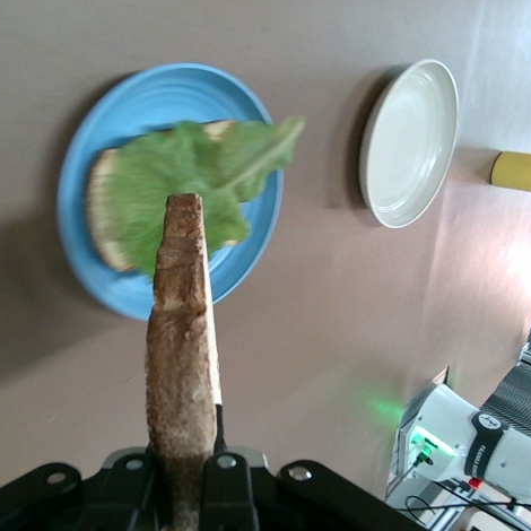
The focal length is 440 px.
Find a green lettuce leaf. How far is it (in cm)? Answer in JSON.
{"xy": [160, 164], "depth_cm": 32.1}
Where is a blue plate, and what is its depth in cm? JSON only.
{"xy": [160, 96], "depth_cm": 32.2}
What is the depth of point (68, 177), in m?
0.28
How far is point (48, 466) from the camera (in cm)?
11.2
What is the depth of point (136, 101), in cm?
31.0
